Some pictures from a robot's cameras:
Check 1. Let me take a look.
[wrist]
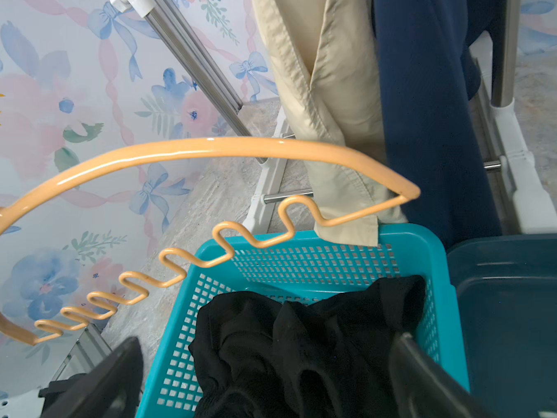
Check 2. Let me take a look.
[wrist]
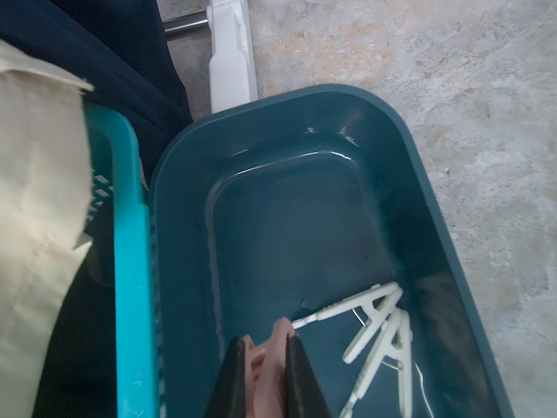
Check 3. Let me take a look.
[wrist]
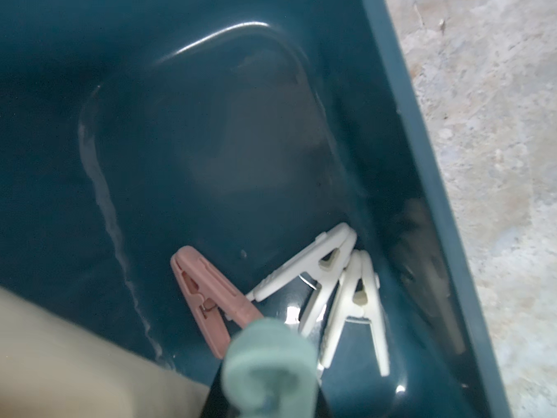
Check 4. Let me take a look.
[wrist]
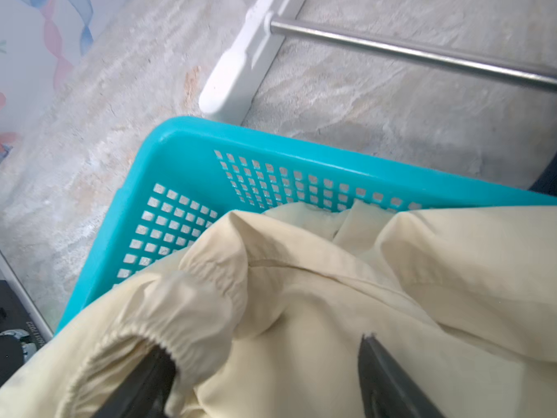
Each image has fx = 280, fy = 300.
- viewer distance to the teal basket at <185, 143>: 8.1 in.
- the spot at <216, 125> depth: 7.7 in.
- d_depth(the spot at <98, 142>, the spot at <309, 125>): 2.7 in.
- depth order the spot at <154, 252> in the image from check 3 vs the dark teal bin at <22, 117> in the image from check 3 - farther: The spot at <154, 252> in the image from check 3.
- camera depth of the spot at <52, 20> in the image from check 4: 16.0 in.
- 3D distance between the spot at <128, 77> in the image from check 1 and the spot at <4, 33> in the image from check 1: 9.0 in.
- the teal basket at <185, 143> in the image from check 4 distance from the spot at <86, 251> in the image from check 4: 8.5 in.
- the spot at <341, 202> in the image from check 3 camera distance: 5.6 in.
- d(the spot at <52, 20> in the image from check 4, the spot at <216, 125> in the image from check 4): 16.8 in.
